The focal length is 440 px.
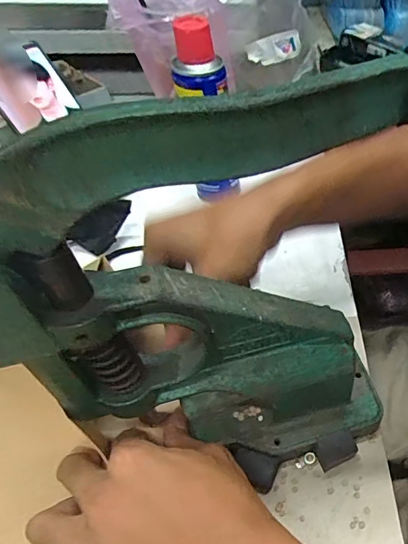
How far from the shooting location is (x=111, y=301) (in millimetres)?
221

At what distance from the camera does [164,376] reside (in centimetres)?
27.1

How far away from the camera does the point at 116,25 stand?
56.0 cm

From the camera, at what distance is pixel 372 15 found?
2.012ft

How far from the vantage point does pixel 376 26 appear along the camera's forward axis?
1.994ft

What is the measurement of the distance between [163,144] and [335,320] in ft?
0.507

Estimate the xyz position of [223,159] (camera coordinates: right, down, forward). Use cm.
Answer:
(1.1, -3.9, 17.7)

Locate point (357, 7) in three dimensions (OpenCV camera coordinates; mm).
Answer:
(212, -333, 609)

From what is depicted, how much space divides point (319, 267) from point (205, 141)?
0.312 m

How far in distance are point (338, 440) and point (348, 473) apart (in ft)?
0.089

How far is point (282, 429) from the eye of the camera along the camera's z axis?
0.305m

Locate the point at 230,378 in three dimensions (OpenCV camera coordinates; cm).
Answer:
(2.0, 7.1, 27.5)

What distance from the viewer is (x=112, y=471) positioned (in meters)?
0.226

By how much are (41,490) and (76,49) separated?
0.586 metres

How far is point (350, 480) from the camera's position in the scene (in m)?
0.284

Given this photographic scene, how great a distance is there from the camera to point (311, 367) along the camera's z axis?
27.4 cm
